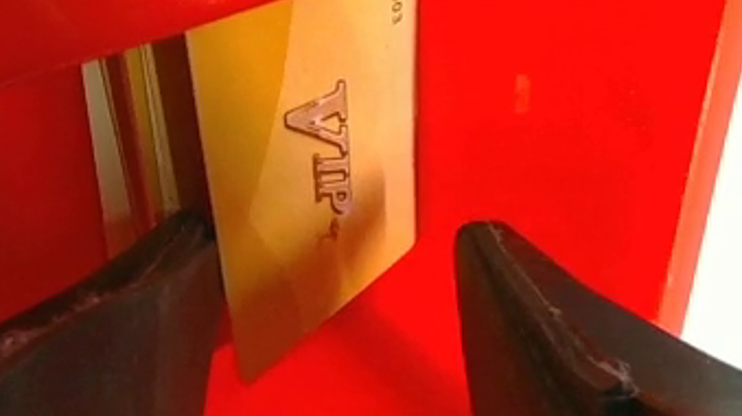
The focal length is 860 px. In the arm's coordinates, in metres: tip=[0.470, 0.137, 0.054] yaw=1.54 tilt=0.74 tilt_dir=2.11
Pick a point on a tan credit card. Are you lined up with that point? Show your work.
Tan credit card: at (305, 77)
Spot straight below the gripper: (316, 212)
Gap right in the image ≈ -0.001 m
Gap up in the image ≈ 0.026 m
Image right, in the arm's axes = (cos(yaw), sin(yaw)) = (cos(1.54), sin(1.54)) = (0.031, 1.000)
Image up, in the arm's axes = (-sin(yaw), cos(yaw)) = (-1.000, 0.031)
Move = gap right × image right + gap up × image up = -0.001 × (0.031, 1.000) + 0.026 × (-1.000, 0.031) = (-0.026, 0.000) m
Goal = tip + move = (0.470, 0.137) + (-0.026, 0.000) = (0.444, 0.137) m
Distance to move = √((-0.026)² + 0.000²) = 0.026 m
Lined up (within 0.02 m)? 0.026 ≥ 0.02, so no
